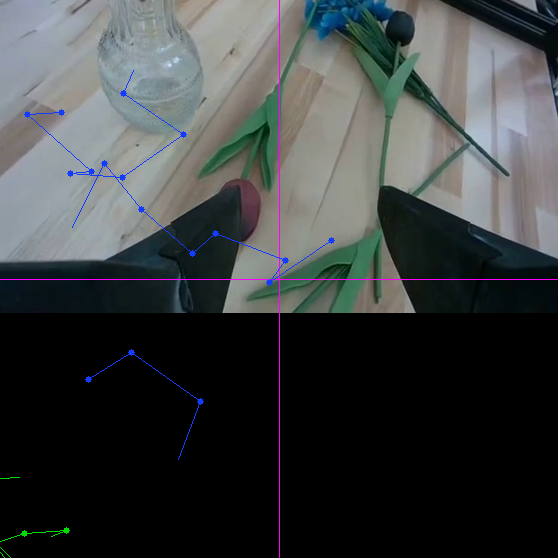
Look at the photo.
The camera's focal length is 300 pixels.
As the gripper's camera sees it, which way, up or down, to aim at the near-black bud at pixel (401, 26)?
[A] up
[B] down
[A] up
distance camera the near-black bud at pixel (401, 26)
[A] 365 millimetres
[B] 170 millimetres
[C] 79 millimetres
[A] 365 millimetres
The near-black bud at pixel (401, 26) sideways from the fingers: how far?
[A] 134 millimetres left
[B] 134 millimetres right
[B] 134 millimetres right
